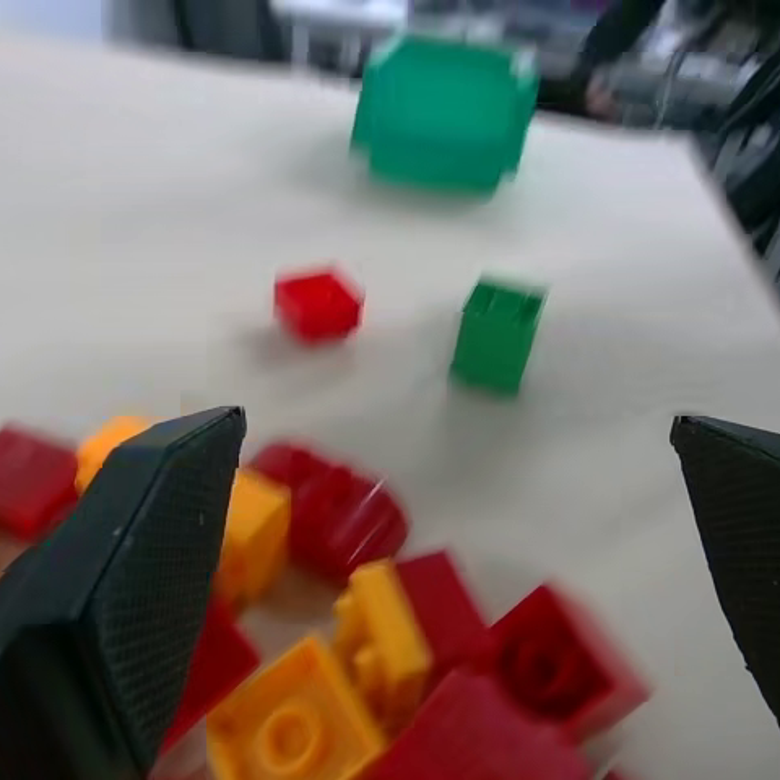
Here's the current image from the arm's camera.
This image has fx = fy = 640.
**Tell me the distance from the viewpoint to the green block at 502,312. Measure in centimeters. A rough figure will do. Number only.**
28

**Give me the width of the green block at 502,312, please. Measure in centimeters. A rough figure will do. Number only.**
3

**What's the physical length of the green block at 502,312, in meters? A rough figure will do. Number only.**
0.05

